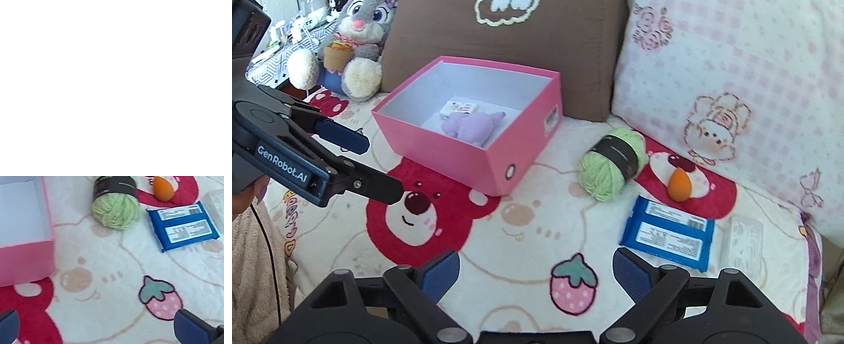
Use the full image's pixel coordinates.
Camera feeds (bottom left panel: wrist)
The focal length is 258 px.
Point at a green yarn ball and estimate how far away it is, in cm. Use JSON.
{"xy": [116, 196], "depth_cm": 38.8}
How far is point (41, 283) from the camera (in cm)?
36.9
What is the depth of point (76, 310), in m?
0.355
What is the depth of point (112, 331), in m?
0.344
